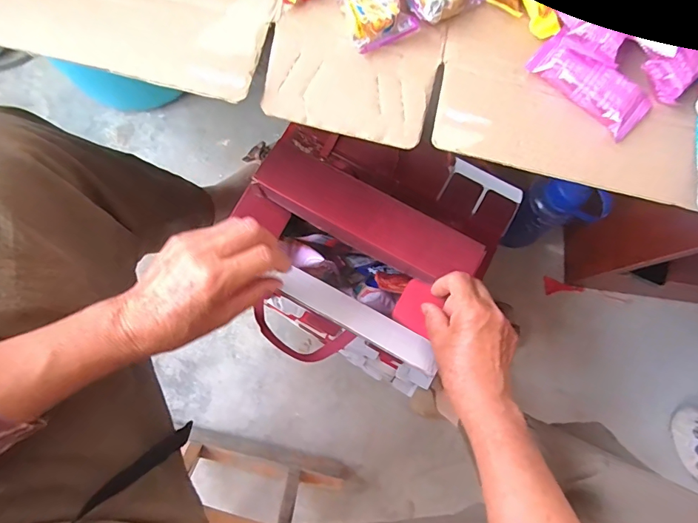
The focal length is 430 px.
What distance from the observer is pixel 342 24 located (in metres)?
0.34

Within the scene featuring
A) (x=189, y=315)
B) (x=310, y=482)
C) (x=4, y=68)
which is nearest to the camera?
(x=189, y=315)

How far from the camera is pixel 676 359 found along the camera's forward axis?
2.685 feet

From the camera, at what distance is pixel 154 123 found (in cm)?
82.5

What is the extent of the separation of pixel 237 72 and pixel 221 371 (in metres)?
0.53

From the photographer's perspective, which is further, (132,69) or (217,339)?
(217,339)

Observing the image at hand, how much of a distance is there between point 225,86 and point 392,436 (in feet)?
2.05

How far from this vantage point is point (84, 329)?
0.998ft

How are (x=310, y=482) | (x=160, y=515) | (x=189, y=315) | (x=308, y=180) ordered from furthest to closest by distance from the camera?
(x=310, y=482) > (x=308, y=180) > (x=160, y=515) > (x=189, y=315)

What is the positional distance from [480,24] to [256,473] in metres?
0.68

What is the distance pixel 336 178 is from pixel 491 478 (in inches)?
12.40

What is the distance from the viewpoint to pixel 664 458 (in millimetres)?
746

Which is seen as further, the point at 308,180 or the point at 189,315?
the point at 308,180

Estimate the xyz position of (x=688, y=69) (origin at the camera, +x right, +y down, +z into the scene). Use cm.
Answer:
(26.2, -14.9, 33.7)

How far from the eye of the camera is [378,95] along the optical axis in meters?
0.35

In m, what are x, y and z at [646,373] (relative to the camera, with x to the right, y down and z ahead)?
(0.543, 0.204, 0.801)

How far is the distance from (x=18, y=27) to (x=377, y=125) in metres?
0.30

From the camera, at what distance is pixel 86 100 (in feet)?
2.63

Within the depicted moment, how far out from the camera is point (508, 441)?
13.02 inches

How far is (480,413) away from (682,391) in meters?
0.67

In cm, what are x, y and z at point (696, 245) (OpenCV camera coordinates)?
(45.1, -2.0, 56.9)

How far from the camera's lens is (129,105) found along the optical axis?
2.662 feet

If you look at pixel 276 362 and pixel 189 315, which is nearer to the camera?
pixel 189 315
